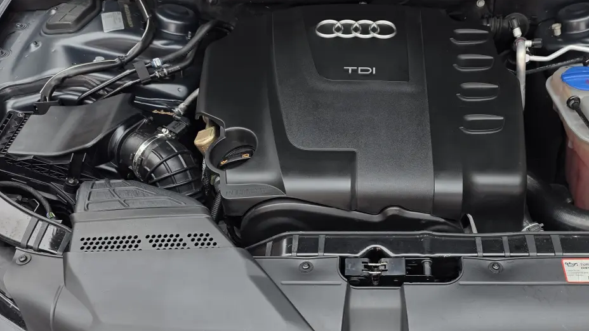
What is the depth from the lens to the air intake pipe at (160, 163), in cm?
108.3
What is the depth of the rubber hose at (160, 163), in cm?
108.3
